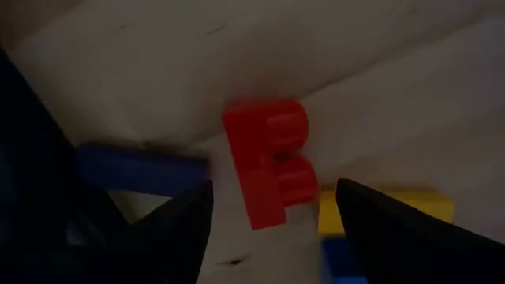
compared to the red block at (265,125), the blue block at (114,168) is more to the left in this shot.
the on-screen vertical direction for getting the red block at (265,125) to the yellow block at (432,203) is down
In image terms, the vertical direction the blue block at (114,168) must move to reach the red block at (265,125) is up.
compared to the yellow block at (432,203), the red block at (265,125) is more to the left in this shot.
